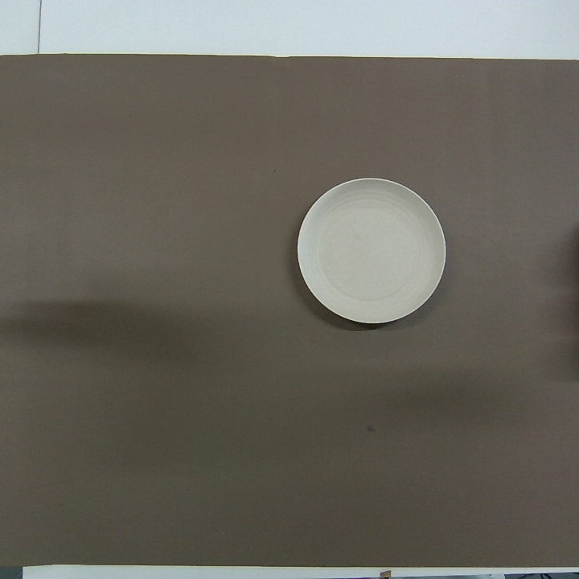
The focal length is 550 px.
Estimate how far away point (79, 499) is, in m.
0.820
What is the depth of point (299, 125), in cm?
88.9
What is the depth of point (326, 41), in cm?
90.8
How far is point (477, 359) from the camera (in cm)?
84.6
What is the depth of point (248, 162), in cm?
88.2
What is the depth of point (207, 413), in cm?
83.9
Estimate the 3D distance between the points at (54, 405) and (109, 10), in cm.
64.7
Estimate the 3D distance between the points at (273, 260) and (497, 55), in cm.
49.9
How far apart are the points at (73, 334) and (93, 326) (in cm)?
3.3
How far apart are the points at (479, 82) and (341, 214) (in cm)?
31.7
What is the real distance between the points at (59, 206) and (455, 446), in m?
0.719
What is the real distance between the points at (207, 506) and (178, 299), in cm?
31.2
